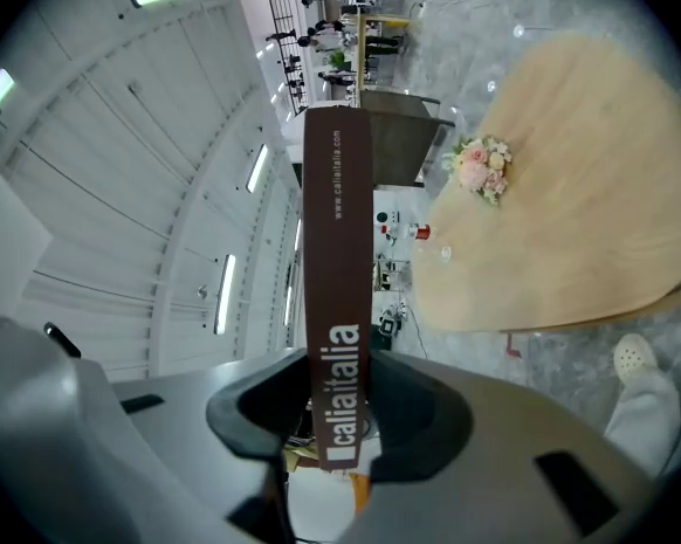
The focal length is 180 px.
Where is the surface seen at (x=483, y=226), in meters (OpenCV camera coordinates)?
(0.383, -0.119, 0.386)

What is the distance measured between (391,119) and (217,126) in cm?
250.2

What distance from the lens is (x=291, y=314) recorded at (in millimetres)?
4801

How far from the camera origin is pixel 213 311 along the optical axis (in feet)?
7.48

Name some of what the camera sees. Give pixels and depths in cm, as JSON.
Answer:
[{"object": "book", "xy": [337, 261], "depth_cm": 8.3}]

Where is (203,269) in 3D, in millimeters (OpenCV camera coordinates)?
(-1867, -18, 2054)

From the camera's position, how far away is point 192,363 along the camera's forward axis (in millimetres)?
1782

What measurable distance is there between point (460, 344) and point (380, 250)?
2.70 metres

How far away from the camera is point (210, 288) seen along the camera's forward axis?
220.8 cm

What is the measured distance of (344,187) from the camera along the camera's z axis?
0.08m

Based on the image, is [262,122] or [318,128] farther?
[262,122]

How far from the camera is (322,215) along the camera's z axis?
7.9 centimetres

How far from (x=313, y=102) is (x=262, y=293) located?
546.3cm

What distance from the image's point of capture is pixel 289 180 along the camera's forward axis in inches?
176.94

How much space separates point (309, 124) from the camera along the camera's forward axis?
0.240 ft

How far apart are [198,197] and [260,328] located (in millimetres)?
2982

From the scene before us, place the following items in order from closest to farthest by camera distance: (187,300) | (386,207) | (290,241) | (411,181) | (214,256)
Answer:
(411,181) < (187,300) < (214,256) < (386,207) < (290,241)

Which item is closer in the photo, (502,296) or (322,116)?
(322,116)
